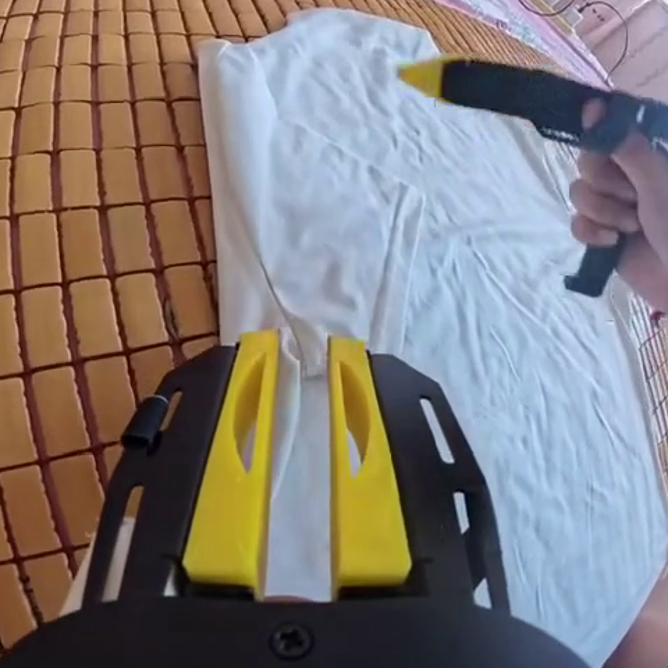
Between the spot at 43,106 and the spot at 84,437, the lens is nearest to the spot at 84,437.
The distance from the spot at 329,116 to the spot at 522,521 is 12.5 in.
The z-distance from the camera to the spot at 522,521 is 9.4 in.
